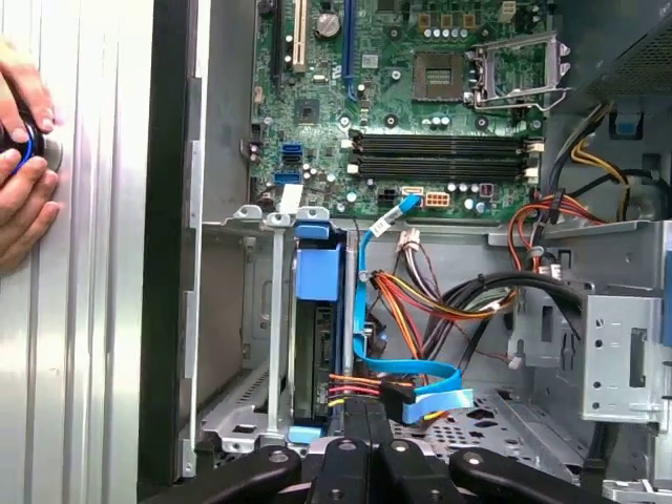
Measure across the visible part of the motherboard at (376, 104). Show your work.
Actual size ≈ 24.3 cm
Opposite edges: (252, 98), (543, 113)
Apparent size = √((543 − 252)² + (113 − 98)²) = 291 px
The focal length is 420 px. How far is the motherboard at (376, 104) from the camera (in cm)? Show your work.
Distance = focal length × actual size / apparent size = 420 × 24.3 / 291 = 35.1 cm
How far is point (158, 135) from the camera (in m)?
0.205
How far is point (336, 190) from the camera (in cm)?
35.3
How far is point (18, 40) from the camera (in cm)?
39.2
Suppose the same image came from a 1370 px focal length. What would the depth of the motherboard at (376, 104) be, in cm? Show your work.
Distance = focal length × actual size / apparent size = 1370 × 24.3 / 291 = 114.4 cm
